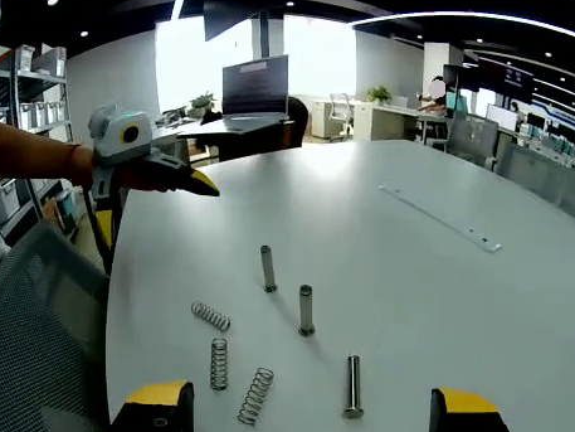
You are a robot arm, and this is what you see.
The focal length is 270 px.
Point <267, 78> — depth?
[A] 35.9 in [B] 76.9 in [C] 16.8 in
A
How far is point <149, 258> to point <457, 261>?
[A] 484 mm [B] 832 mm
A
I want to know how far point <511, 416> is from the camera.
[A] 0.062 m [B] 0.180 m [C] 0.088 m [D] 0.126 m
D
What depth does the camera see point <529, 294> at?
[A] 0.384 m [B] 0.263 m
B
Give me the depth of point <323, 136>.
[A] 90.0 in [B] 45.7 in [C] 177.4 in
C
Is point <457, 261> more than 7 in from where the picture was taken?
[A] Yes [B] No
A
